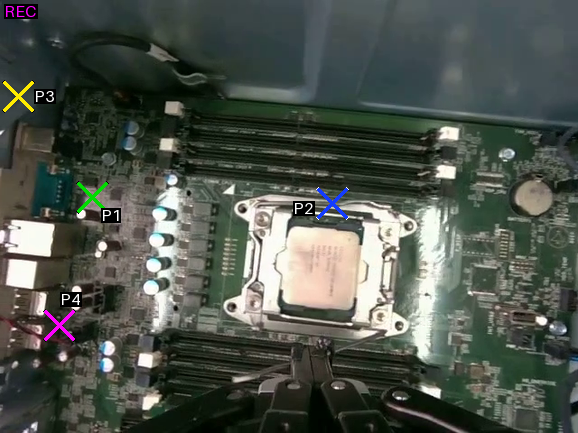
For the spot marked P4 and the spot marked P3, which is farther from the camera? spot marked P4
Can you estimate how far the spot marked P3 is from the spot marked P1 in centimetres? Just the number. 6.9
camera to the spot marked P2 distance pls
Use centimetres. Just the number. 20.3
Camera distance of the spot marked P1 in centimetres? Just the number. 20.9
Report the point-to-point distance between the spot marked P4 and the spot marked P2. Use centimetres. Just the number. 17.3
